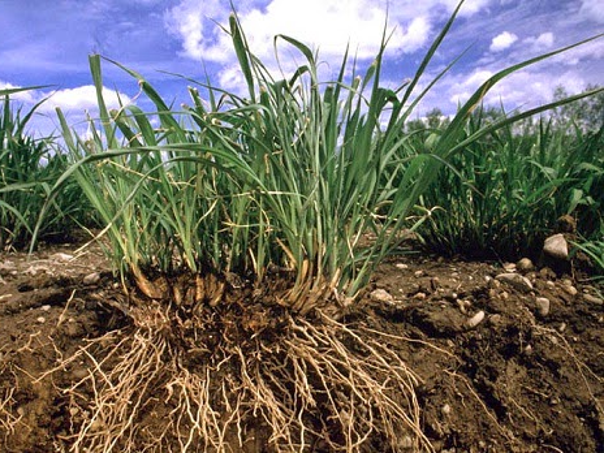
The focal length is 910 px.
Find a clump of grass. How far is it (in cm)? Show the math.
Pixel: (14, 182)
Edge pixels: (7, 95), (21, 246)
Size in pixels = √((21 − 7)² + (246 − 95)²) = 152 px
True size ≈ 50.0 cm
Depth = focal length × true size / size in pixels = 910 × 50.0 / 152 = 299.3 cm
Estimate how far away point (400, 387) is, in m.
2.154
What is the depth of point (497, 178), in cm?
263.2
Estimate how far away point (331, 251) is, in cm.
211.2
